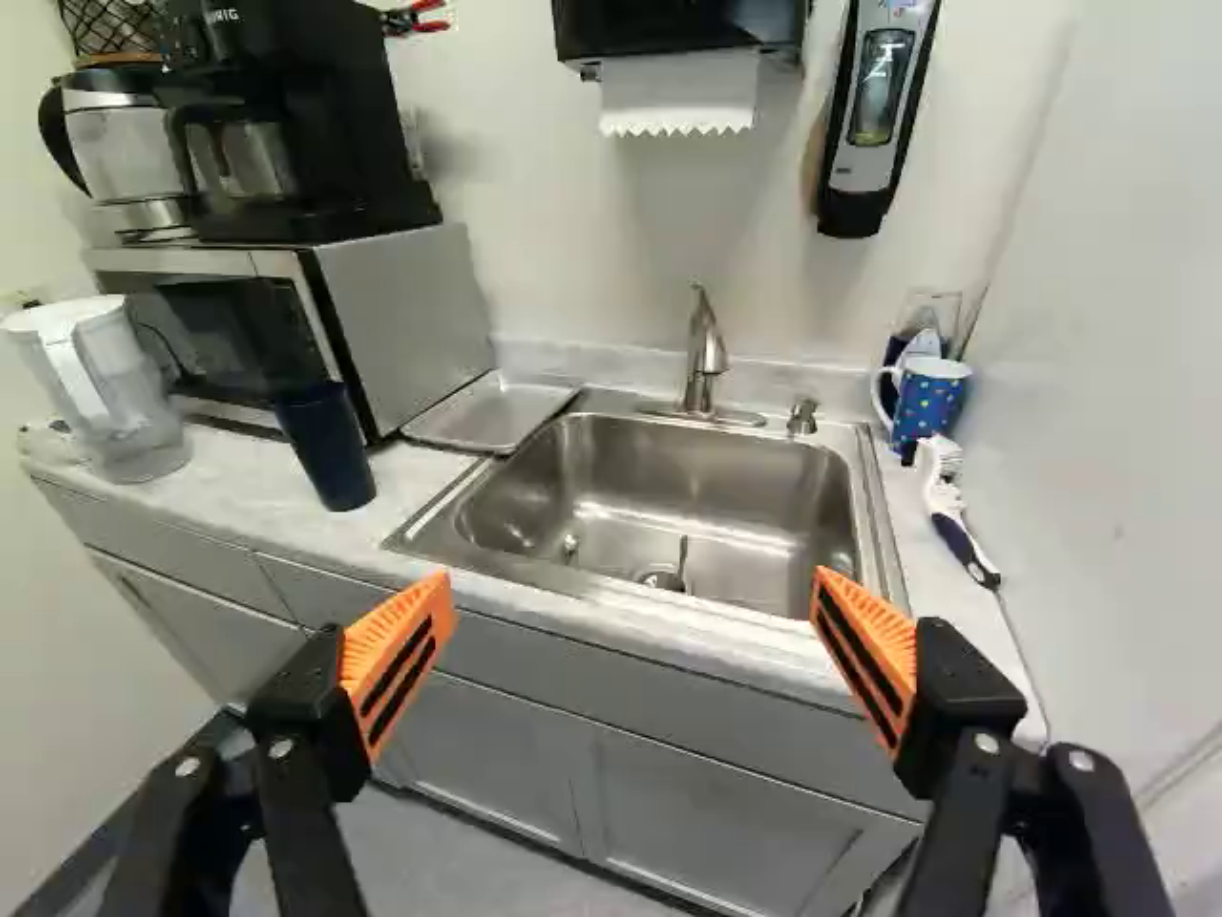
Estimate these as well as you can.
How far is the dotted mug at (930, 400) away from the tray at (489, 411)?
about 30.1 inches
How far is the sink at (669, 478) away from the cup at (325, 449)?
about 22.4 inches
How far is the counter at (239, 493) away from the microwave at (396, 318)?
about 14.2 inches
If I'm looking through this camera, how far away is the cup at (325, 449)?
about 22.8 inches
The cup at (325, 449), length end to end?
about 7.1 inches
